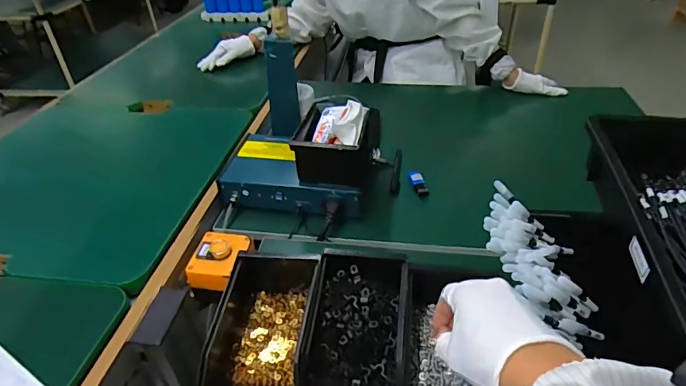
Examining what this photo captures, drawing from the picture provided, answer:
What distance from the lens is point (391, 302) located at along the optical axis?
501mm

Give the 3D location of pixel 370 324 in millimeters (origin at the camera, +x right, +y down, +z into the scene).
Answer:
(30, 144, 489)

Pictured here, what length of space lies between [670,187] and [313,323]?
1.603 feet

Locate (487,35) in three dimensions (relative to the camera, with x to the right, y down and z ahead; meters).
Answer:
(0.335, -0.366, 1.039)

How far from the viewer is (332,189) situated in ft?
2.236

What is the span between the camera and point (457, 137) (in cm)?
117.7

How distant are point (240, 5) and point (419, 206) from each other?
1075 millimetres

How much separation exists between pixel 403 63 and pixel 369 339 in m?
0.856

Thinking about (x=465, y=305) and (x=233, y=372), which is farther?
(x=233, y=372)

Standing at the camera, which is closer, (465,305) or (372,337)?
(465,305)

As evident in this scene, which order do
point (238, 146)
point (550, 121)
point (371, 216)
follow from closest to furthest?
point (371, 216), point (238, 146), point (550, 121)

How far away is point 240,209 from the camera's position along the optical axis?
2.361 ft

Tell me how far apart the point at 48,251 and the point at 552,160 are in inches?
40.14

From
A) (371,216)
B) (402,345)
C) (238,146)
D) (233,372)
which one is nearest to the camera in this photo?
(402,345)

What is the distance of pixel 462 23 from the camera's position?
3.420 feet

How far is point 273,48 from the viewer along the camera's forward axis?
79.1 centimetres

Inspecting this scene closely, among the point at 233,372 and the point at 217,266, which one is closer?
the point at 233,372

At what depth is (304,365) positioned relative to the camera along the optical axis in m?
0.437

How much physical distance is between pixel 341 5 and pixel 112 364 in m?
0.992

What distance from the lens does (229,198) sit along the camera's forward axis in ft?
2.342

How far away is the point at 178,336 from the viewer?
0.540 meters

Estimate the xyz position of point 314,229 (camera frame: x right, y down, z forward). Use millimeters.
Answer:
(-45, 57, 710)

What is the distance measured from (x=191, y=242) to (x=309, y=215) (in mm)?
182
